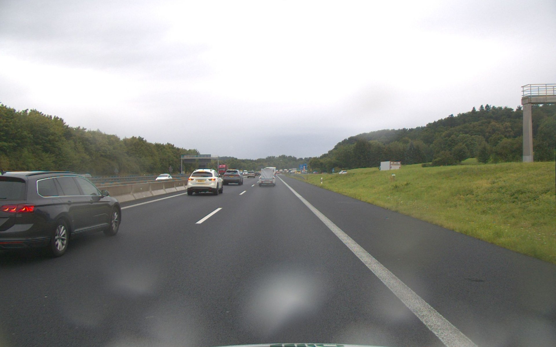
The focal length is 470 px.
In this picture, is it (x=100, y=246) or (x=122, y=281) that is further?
(x=100, y=246)

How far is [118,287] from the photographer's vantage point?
6283 mm

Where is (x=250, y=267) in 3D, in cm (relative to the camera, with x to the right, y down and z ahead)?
(-51, 147, 747)

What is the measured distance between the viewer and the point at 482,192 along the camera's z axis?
831 inches

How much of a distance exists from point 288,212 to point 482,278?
11167 mm

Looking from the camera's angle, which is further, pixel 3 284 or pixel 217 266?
pixel 217 266

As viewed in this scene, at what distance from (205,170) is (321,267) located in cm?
2302

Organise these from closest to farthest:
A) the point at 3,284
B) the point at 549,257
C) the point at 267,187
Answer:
the point at 3,284 < the point at 549,257 < the point at 267,187

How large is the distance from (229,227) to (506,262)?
711cm

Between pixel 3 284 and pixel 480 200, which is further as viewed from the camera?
pixel 480 200

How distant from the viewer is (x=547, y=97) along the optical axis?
42542 mm

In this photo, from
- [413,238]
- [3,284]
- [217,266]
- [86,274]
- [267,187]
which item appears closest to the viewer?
[3,284]

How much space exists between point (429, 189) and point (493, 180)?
4.53 metres

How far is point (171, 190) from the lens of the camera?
32.5 metres

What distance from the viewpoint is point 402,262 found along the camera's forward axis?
788 cm

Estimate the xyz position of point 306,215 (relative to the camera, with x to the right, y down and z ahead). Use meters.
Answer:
(0.83, 1.49, 16.37)

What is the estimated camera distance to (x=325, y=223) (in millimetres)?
13801

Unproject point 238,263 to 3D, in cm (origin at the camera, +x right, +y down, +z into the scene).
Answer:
(-74, 148, 785)

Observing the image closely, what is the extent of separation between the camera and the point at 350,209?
19.0m

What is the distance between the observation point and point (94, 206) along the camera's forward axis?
31.6 feet

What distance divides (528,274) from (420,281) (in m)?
1.90

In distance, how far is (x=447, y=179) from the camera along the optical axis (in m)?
30.1

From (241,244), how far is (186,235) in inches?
76.4
